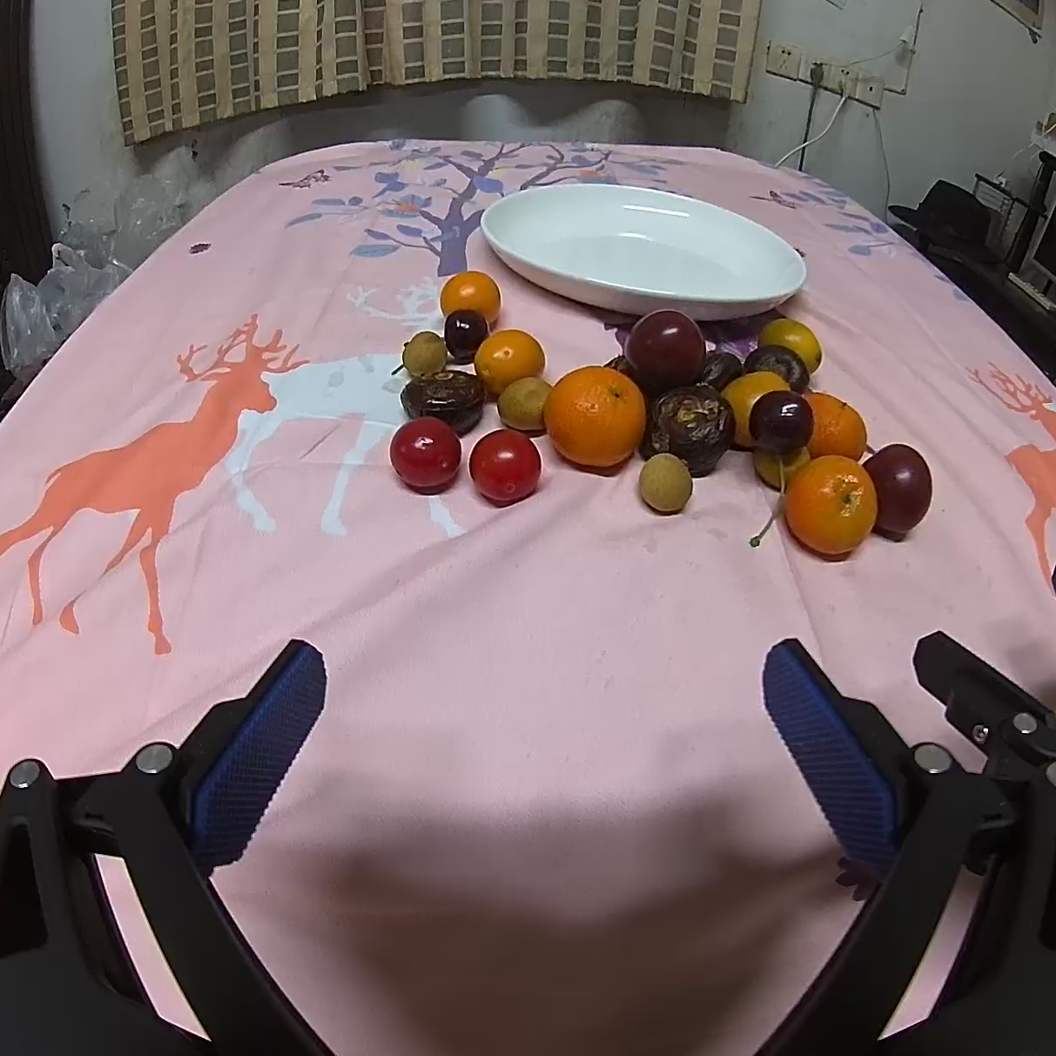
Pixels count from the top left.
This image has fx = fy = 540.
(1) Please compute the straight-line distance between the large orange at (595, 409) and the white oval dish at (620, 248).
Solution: It's about 0.260 m.
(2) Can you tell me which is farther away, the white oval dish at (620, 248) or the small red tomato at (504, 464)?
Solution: The white oval dish is the farther one.
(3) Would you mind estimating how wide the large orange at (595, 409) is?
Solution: 0.044 m
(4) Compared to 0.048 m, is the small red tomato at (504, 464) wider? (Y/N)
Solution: N.
